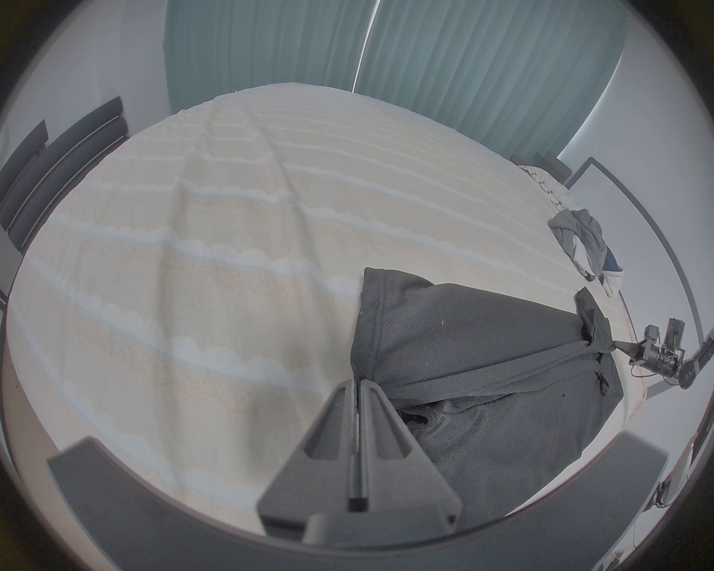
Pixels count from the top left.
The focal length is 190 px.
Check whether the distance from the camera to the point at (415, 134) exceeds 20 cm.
Yes.
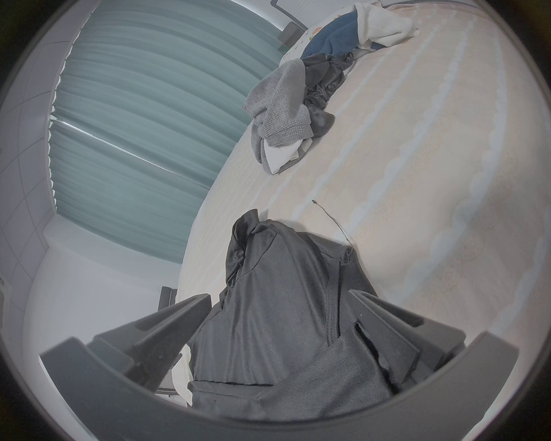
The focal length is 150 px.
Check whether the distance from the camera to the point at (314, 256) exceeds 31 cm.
No.
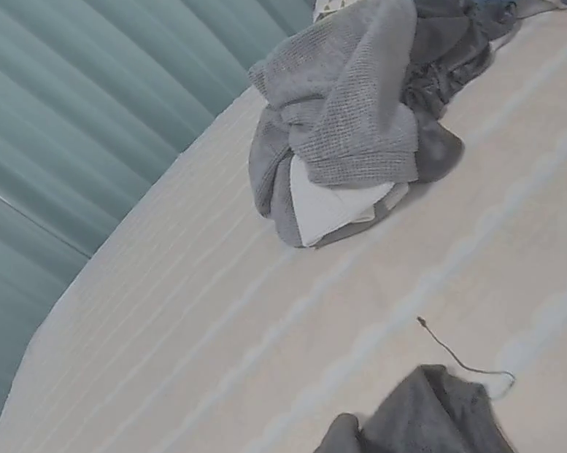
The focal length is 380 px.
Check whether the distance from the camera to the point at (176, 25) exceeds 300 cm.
No.
